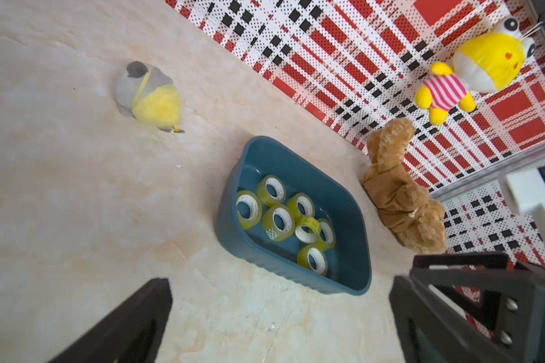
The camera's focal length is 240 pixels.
The remaining forward travel before the fingers are even with the yellowish tape roll at (277, 233) is 19.9 cm.
Lining my fingers up with the yellowish tape roll at (277, 233) takes a sideways move of 0.3 cm to the left.
